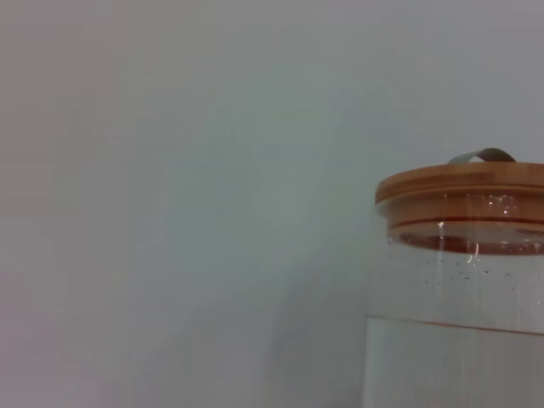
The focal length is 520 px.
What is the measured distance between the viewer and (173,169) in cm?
45.0

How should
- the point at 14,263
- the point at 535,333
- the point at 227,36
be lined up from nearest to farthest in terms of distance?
the point at 535,333
the point at 14,263
the point at 227,36

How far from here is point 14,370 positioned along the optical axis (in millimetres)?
404

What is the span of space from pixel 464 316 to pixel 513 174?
0.082 meters

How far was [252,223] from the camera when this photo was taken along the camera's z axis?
44.6 centimetres

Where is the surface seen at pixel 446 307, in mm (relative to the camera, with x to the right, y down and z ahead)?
(103, 58, 298)

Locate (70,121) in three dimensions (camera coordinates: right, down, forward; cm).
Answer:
(-16.8, -7.4, 45.0)

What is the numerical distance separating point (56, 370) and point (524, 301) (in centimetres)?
33.7

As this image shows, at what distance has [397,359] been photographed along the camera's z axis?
313 mm

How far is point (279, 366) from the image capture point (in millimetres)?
425

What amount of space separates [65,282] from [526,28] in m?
0.482

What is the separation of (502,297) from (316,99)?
9.94 inches

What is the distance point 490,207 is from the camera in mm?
286

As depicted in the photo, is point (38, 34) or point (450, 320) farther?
point (38, 34)

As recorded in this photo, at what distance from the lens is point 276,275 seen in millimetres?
439

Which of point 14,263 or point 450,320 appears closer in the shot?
point 450,320

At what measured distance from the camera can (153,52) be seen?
0.470 metres

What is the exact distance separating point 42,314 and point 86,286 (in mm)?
39

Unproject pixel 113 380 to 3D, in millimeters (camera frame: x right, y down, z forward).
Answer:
(-120, 137, 411)

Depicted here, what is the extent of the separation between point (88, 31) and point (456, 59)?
0.339m

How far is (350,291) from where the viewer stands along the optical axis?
1.453 feet

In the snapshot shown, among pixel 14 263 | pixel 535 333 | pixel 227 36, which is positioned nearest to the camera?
pixel 535 333
